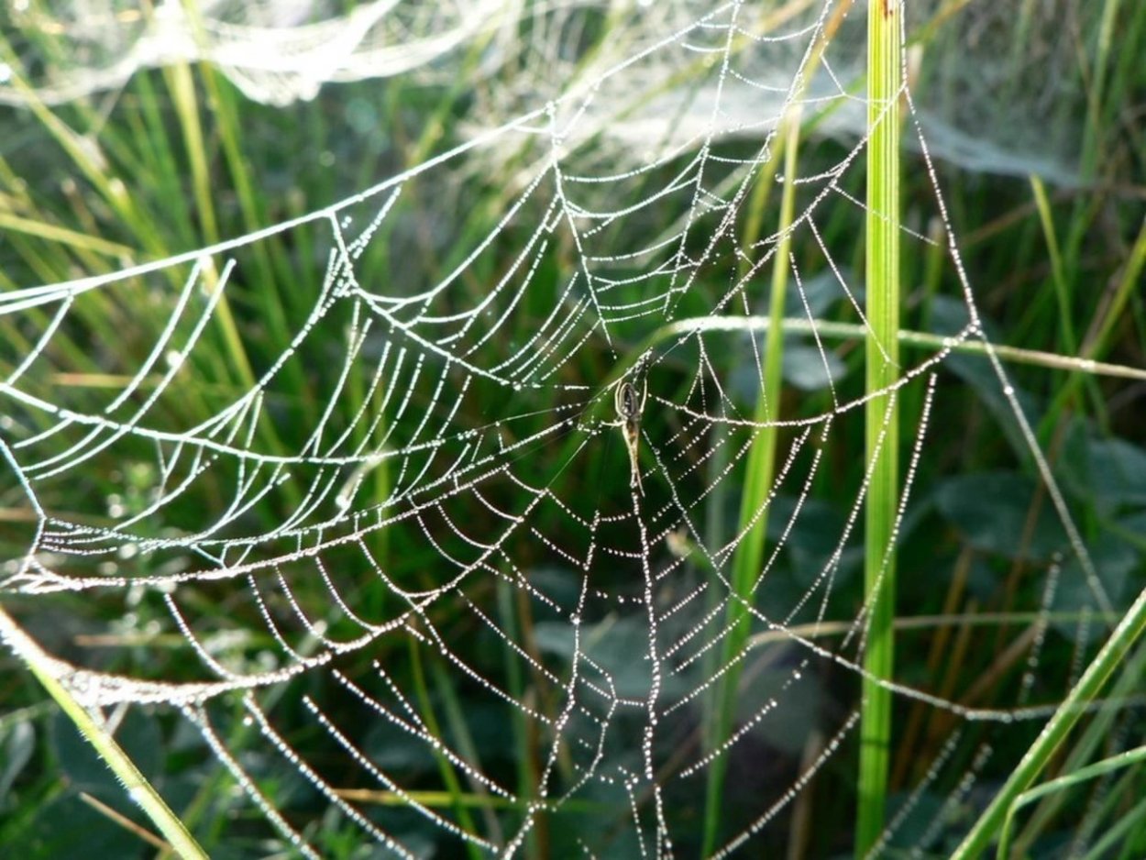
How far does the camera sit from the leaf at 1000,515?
The leaf at 1000,515 has a depth from the camera of 331 millimeters.
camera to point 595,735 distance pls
The picture puts point 595,735 at a depth of 330 millimeters.
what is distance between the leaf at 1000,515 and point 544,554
As the crow flies, the leaf at 1000,515 to point 544,554 is 90 millimeters.
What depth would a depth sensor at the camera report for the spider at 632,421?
Measured from the camera, the spider at 632,421 is 344 millimeters away.
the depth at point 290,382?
The camera sees point 290,382 at a depth of 401 millimeters.
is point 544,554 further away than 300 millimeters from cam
Yes.
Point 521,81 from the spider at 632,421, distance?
The distance from point 521,81 to the spider at 632,421 is 131 millimeters.
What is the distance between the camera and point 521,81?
Point 521,81 appears at a camera distance of 446 millimeters.
